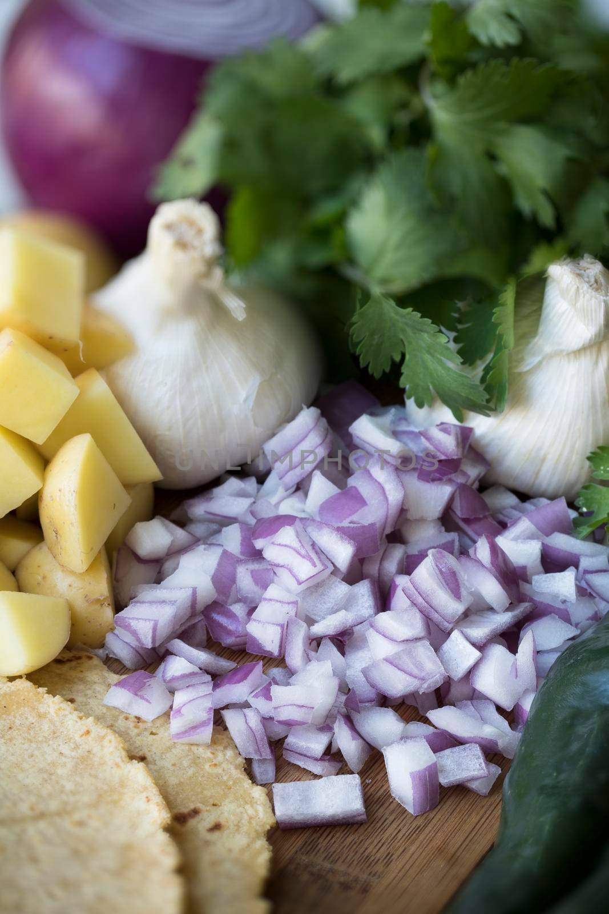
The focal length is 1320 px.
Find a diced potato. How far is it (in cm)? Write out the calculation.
Location: (80, 504)
Edge pixels: (73, 569), (86, 434)
Size in the image = sqrt((86 - 73)^2 + (569 - 434)^2) = 136 px
Real size: about 2.4 cm
Depth = focal length * real size / size in the image = 1320 * 2.4 / 136 = 23.3 cm
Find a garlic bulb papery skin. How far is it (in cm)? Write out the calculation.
Location: (204, 351)
Edge pixels: (165, 203), (234, 466)
Size in the image = sqrt((234 - 165)^2 + (466 - 203)^2) = 272 px
Real size: about 5.4 cm
Depth = focal length * real size / size in the image = 1320 * 5.4 / 272 = 26.2 cm
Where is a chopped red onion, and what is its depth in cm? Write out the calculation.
Location: (319, 802)
Edge pixels: (274, 805), (362, 799)
Size in the image = sqrt((362 - 274)^2 + (805 - 799)^2) = 88 px
Real size: about 1.5 cm
Depth = focal length * real size / size in the image = 1320 * 1.5 / 88 = 22.5 cm
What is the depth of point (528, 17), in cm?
26.5
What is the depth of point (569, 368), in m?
0.249
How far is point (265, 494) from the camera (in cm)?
26.3
